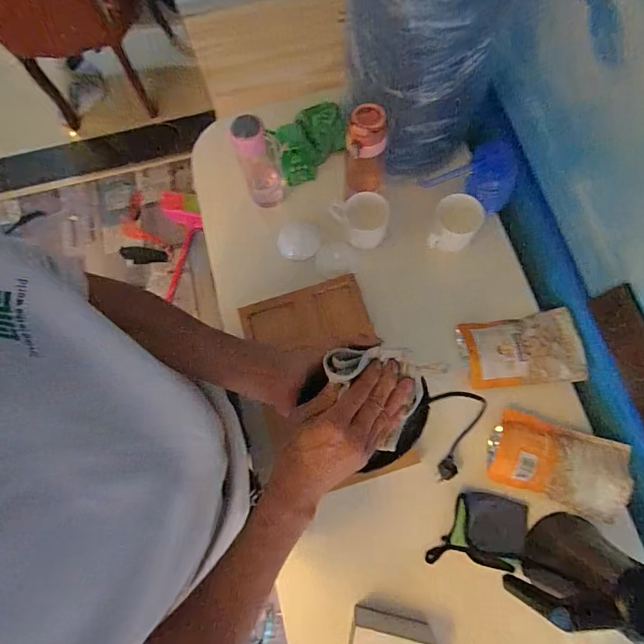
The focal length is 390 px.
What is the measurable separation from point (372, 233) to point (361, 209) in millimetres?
50

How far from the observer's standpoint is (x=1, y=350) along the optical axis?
0.764 feet

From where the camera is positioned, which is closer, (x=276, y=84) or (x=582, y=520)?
(x=582, y=520)

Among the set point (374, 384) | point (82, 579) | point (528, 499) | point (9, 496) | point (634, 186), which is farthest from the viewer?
point (528, 499)

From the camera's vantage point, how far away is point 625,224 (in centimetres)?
62.7

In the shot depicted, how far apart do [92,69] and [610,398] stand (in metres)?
2.449

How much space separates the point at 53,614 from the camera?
212 mm

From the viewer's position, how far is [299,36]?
1.359 metres

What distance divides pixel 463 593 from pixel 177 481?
0.559 m

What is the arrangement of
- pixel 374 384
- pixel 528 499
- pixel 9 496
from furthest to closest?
1. pixel 528 499
2. pixel 374 384
3. pixel 9 496

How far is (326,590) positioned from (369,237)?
64.3 centimetres

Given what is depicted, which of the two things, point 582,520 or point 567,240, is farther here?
point 567,240

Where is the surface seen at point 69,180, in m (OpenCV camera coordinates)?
(-1.182, -0.659, 1.840)

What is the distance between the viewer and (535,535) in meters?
0.643

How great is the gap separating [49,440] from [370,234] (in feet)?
2.098

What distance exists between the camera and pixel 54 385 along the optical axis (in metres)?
0.248

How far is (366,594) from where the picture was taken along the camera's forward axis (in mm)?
666

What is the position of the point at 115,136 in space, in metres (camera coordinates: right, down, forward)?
(-1.062, -0.956, 2.028)

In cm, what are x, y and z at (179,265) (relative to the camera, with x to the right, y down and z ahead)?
(-62.2, -24.5, 171.6)

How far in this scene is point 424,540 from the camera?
0.672 m

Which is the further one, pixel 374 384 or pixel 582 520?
pixel 582 520

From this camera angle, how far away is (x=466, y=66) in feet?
2.008

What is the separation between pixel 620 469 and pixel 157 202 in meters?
1.812
